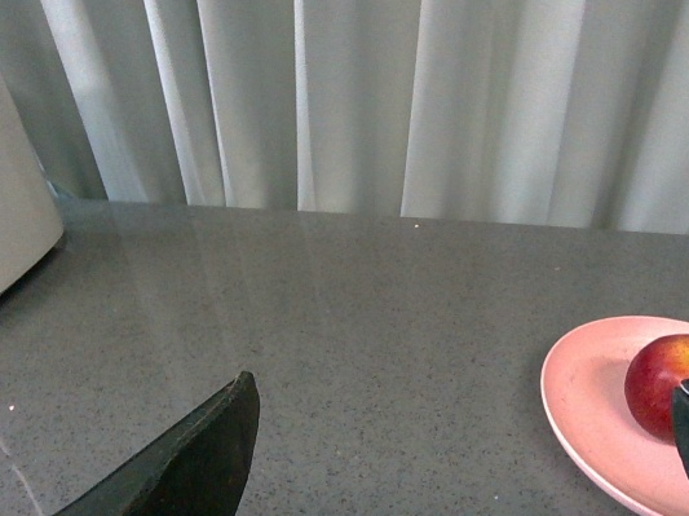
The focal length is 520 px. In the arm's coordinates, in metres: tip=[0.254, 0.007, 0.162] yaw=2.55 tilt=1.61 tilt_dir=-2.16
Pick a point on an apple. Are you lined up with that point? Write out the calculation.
Apple: pixel (670, 360)
Spot straight below the gripper: below the image
Offset right in the image ~ 0.181 m
Offset up in the image ~ 0.219 m
Image right, in the arm's axes = (cos(yaw), sin(yaw)) = (cos(2.55), sin(2.55)) = (-0.830, 0.558)
Image up, in the arm's axes = (-sin(yaw), cos(yaw)) = (-0.558, -0.830)
Move = offset right * image right + offset up * image up = 0.181 * (-0.830, 0.558) + 0.219 * (-0.558, -0.830) = (-0.272, -0.081) m
New position = tip + move = (0.254, 0.007) + (-0.272, -0.081) = (-0.018, -0.074) m
Length of the move = sqrt((-0.272)**2 + (-0.081)**2) = 0.284 m
Lined up (within 0.02 m)? 0.284 >= 0.02, so no
